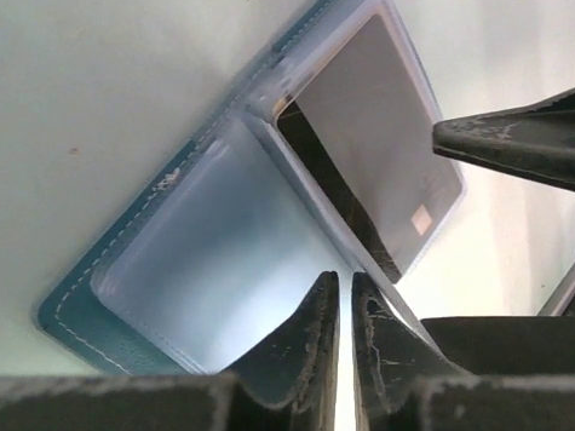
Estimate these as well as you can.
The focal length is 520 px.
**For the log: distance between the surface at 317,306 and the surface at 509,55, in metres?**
They're about 0.224 metres apart.

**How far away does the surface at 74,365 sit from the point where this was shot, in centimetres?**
13.2 centimetres from the camera.

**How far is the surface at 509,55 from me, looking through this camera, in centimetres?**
Estimated at 27.3 centimetres.

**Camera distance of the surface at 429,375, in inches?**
It's roughly 2.9 inches from the lens.

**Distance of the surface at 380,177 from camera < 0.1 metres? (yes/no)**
no

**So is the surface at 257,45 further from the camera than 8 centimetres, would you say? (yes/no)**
yes

